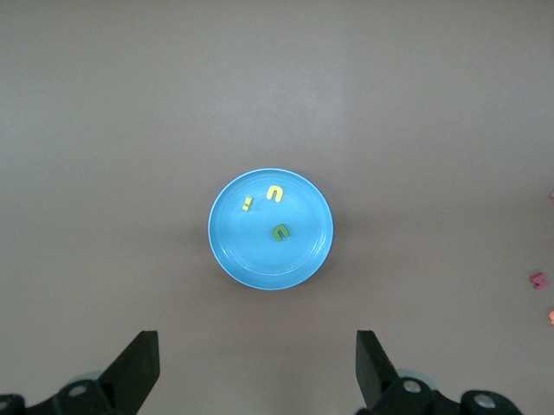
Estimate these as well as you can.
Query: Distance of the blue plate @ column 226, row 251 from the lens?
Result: 54.7 cm
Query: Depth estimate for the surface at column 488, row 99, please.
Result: 52.2 cm
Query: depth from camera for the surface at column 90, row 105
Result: 52.3 cm
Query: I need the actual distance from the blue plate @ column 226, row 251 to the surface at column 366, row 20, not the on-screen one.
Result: 41.8 cm
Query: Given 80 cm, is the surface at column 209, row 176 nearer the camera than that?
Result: yes
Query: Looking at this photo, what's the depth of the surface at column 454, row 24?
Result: 50.3 cm
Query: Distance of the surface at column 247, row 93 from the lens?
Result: 52.0 cm
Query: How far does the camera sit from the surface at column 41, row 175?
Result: 54.0 cm
